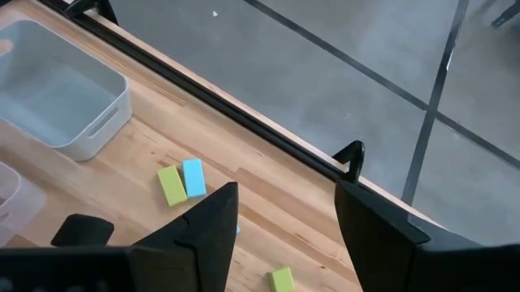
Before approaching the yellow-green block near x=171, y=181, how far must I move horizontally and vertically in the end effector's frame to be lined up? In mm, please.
left by 160 millimetres, then down by 141 millimetres
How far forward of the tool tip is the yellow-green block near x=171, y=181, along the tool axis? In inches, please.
10.8 inches
